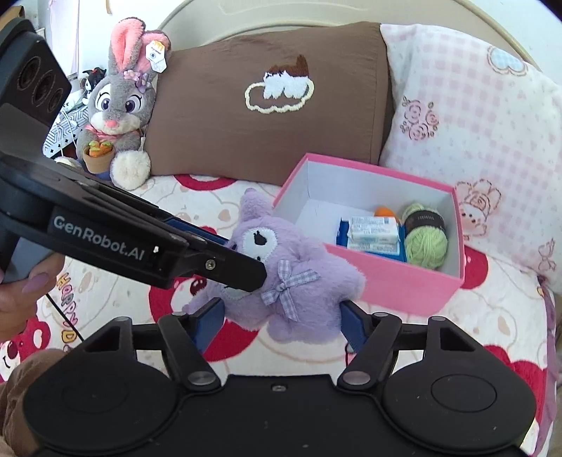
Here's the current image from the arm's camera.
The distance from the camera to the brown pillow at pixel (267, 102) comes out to 45.7 centimeters.
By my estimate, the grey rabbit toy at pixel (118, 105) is 50.7 centimeters from the camera.
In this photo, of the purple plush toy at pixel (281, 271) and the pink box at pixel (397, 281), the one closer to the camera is the purple plush toy.
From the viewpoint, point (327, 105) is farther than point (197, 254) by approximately 30.2 centimeters.
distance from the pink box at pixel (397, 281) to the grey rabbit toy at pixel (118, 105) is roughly 71.8 centimeters
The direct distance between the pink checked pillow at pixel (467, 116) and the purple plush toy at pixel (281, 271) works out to 40.7 centimeters.
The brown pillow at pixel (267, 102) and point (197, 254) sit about 44.6 centimeters from each other.
